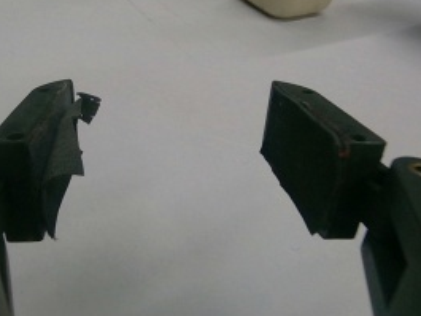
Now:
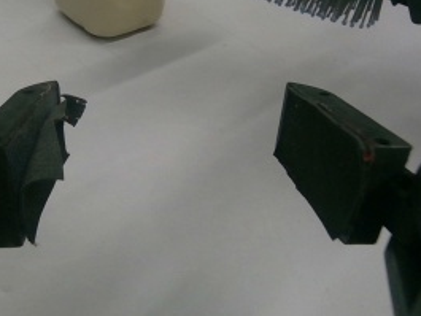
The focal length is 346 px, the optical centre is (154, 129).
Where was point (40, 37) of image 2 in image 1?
[226, 12]
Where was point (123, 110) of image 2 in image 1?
[305, 68]
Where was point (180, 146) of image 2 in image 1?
[360, 100]
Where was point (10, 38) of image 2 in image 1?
[203, 11]
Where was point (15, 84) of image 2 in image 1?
[215, 41]
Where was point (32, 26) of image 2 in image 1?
[218, 4]
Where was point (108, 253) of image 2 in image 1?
hidden
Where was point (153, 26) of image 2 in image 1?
[320, 13]
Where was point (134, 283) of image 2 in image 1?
hidden
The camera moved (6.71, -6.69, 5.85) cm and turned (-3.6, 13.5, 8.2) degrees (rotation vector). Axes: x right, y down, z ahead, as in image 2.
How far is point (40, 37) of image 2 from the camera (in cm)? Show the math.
In image 1: (226, 12)
Lens distortion: small
Corrected for the turn = (226, 12) rotated by (3.6, -13.5, -8.2) degrees = (125, -14)
Disparity in x = 125 - 40 = 85 px
Pixels from centre = 125 - 154 = -29 px
Depth = (focal length * move right - pixels from centre * move ahead) / disparity = (346 * 6.71 - (-29) * 5.85) / 85 = (2321.66 - (-169.65)) / 85 = 2491.31 / 85 = 29.3 cm
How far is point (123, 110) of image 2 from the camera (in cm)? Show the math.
In image 1: (305, 68)
Lens distortion: small
Corrected for the turn = (305, 68) rotated by (3.6, -13.5, -8.2) degrees = (206, 36)
Disparity in x = 206 - 123 = 83 px
Pixels from centre = 206 - 154 = 52 px
Depth = (focal length * move right - pixels from centre * move ahead) / disparity = (346 * 6.71 - 52 * 5.85) / 83 = (2321.66 - 304.2) / 83 = 2017.46 / 83 = 24.3 cm
